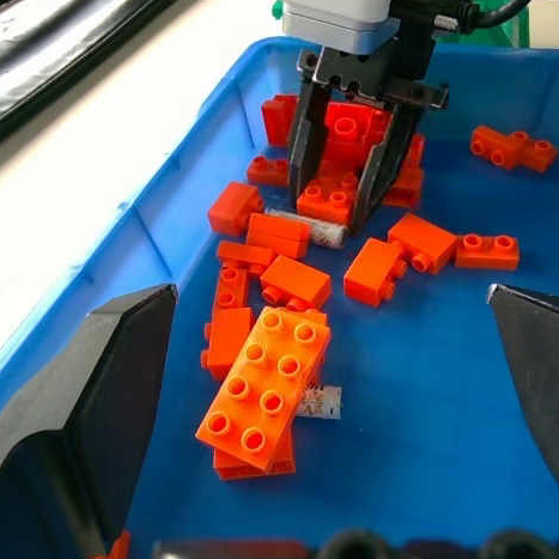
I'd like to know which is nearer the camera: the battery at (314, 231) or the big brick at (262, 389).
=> the big brick
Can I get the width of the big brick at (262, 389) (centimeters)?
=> 3.0 centimeters
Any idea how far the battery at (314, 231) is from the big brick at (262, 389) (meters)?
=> 0.100 meters
